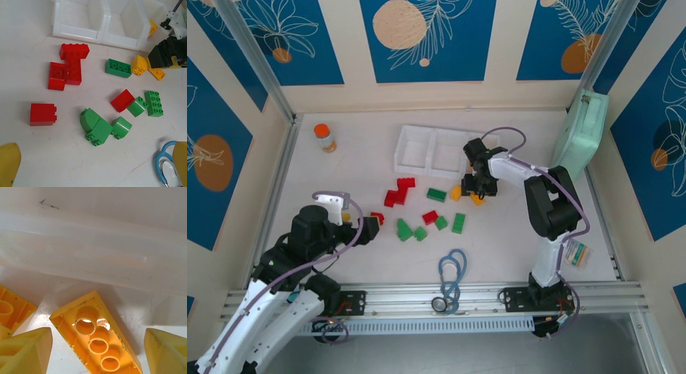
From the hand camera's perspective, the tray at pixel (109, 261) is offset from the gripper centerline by 4.2 centimetres up.
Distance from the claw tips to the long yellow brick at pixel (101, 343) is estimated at 0.9 centimetres.
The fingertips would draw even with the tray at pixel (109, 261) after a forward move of 1.7 centimetres.
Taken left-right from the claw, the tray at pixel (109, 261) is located 0.6 centimetres right.
